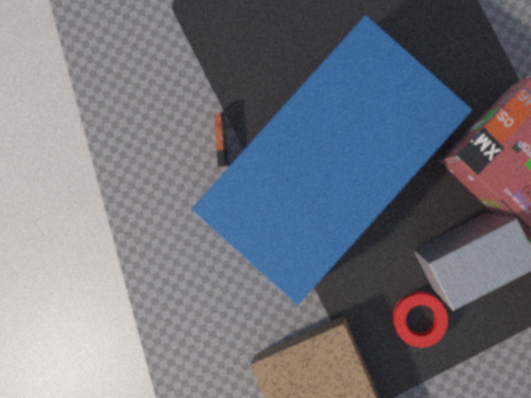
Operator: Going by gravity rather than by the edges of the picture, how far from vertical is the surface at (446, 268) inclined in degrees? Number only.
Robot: 90
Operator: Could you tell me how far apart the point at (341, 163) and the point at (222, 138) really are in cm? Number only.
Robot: 14.0
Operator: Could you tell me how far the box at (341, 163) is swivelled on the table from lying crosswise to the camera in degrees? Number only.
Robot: 48
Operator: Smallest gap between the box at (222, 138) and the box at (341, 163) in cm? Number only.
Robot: 1.2
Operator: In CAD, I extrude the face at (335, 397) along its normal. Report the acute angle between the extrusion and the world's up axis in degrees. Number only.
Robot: 0
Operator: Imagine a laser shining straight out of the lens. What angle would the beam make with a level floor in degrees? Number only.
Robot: 84
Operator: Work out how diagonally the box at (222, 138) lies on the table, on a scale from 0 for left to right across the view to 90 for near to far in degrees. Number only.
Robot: 86
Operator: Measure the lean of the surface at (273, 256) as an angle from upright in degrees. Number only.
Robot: 90
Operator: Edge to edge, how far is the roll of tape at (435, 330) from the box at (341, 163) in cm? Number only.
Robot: 8.0
